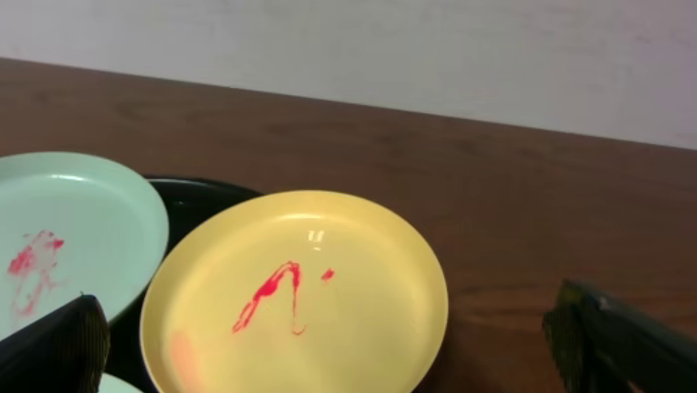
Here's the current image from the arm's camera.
For the yellow plate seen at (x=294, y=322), what's the left/right correction for the gripper in inches? Just the number. Count right as positive.
-0.6
What's the approach distance from the fingertips to the yellow plate in inches? Just the number.
5.6
